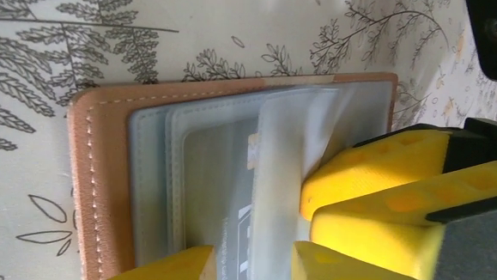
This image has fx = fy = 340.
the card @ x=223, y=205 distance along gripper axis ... 1.6 cm
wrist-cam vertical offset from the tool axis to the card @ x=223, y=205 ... 0.6 cm up
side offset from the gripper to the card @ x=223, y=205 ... 0.9 cm left
